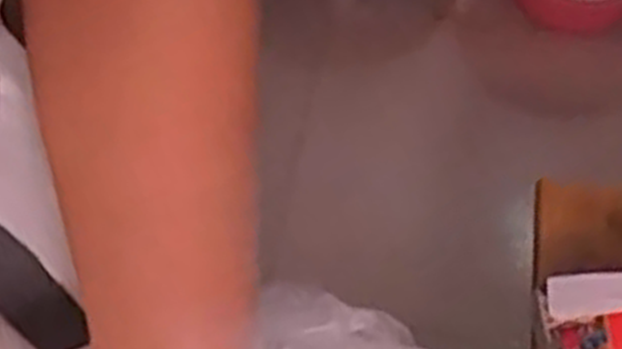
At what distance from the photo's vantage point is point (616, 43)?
6.164ft

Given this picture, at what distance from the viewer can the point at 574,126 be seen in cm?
181.6

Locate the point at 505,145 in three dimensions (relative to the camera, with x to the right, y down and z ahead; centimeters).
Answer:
(33.2, -5.0, 180.1)

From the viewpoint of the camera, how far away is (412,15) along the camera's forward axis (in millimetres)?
1858

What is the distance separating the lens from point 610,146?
5.907 feet

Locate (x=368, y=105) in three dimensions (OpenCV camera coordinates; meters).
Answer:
(0.101, -0.119, 1.852)

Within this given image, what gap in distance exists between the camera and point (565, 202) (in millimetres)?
1036

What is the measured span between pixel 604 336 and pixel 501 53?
3.384 ft

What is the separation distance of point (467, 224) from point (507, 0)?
428 mm

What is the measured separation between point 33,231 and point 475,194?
4.412 ft

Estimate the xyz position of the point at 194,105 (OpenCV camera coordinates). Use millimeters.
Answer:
(-41, -24, 389)

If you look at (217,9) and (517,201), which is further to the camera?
(517,201)

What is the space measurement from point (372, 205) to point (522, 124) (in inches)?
11.54

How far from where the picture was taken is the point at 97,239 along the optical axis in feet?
1.343

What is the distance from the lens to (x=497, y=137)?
181.0 centimetres

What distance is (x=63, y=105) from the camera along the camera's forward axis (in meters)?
0.417

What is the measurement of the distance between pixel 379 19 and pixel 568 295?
1022mm

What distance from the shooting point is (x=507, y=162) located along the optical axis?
1.796m

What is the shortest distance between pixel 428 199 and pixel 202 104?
1.443 meters
